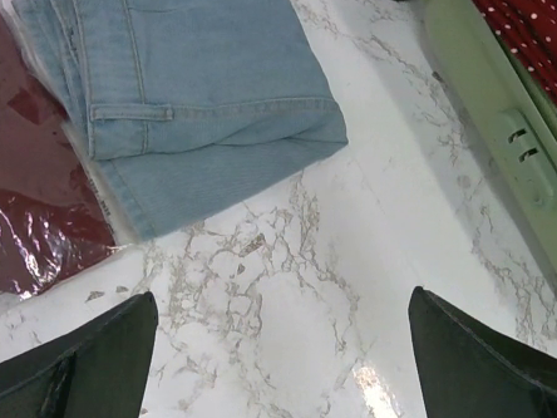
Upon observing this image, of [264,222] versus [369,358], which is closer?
[369,358]

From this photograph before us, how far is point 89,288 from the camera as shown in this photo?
371mm

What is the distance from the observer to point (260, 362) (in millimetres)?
362

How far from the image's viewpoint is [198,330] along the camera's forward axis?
0.367 m

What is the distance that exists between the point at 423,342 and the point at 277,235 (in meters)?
0.269

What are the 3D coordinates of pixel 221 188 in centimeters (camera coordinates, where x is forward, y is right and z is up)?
(40.3, -4.6, 1.6)

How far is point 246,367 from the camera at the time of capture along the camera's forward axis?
1.182ft

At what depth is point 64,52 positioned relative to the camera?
1.353 ft

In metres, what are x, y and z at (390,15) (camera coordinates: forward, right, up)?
(0.487, 0.109, 0.187)

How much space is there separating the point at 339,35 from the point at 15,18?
11.43 inches

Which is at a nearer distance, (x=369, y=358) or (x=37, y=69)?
(x=369, y=358)

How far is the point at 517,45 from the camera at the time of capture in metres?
0.333

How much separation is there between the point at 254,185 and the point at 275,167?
23 millimetres

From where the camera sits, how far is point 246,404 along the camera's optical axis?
1.152 ft

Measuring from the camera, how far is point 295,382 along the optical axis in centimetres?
35.9

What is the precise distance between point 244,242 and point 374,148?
143mm

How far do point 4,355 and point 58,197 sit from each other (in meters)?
0.121

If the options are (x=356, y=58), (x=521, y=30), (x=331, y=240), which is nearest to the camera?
(x=521, y=30)

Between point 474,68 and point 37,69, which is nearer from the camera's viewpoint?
point 474,68

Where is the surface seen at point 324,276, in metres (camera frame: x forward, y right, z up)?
(0.390, 0.036, -0.054)

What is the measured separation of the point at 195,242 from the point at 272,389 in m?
0.128

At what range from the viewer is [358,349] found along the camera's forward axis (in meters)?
0.372

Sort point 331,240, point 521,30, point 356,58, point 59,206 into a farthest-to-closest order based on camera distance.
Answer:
point 356,58 > point 331,240 > point 59,206 > point 521,30
